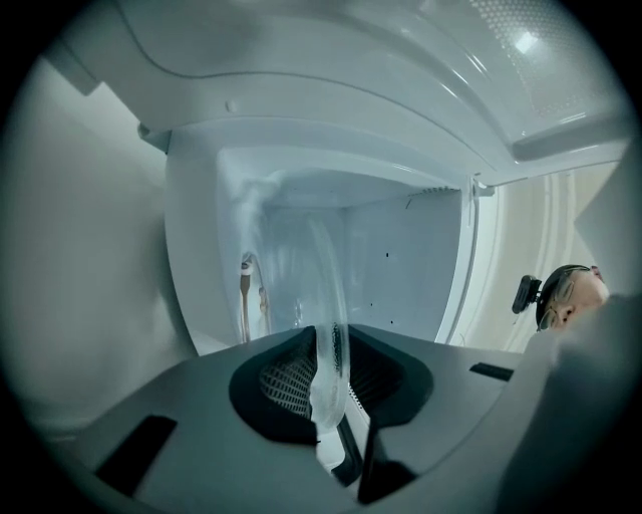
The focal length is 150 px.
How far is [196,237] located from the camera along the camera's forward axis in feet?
0.220

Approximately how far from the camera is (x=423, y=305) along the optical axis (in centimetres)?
15.3

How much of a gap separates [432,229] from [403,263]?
68 millimetres

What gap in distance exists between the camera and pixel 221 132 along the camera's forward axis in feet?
0.206

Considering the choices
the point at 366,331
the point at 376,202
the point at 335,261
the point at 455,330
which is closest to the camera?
the point at 366,331

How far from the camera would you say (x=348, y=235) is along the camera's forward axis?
0.322m

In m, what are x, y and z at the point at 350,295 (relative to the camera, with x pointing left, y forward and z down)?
(-0.062, 0.323, 0.090)

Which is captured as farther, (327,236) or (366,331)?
(327,236)

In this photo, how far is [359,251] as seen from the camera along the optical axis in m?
0.302

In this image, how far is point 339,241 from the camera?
32.0 cm

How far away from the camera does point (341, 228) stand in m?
0.321

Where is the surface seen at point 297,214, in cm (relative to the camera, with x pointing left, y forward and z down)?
(4.4, 25.7, -7.0)

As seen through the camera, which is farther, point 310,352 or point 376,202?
point 376,202

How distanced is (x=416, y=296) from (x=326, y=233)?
0.610 feet

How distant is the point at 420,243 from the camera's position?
15.6cm

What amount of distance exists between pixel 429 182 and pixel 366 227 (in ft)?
0.555

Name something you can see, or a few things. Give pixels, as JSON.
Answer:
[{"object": "clear glass turntable plate", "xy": [327, 292]}]

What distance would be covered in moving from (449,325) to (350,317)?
0.223 m
